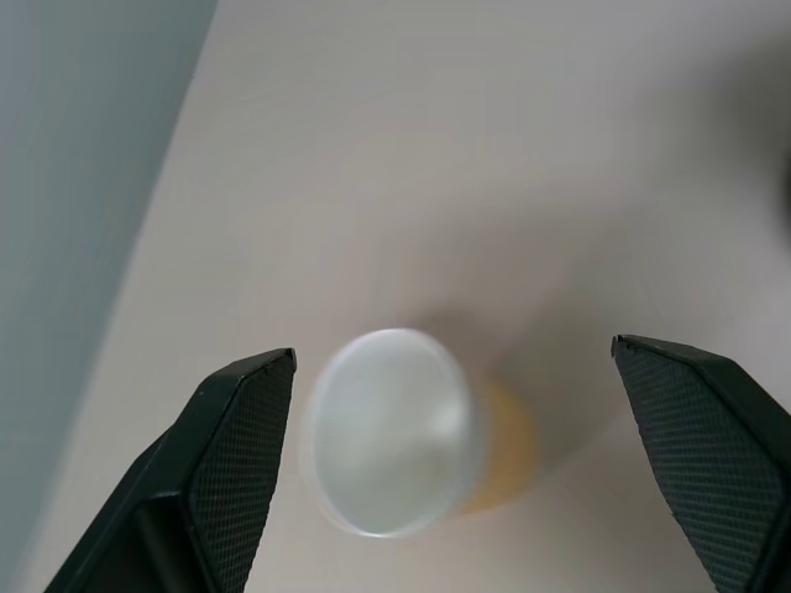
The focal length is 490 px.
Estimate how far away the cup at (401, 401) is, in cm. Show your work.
True span: about 7.2 cm
Edge pixels: (378, 331), (441, 520)
Span in the image = sqrt((441 - 378)^2 + (520 - 331)^2) = 199 px
Depth = focal length * true span / span in the image = 490 * 7.2 / 199 = 17.7 cm
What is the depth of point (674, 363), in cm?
8.1
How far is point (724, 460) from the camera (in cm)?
6.9
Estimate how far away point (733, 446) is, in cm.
6.7
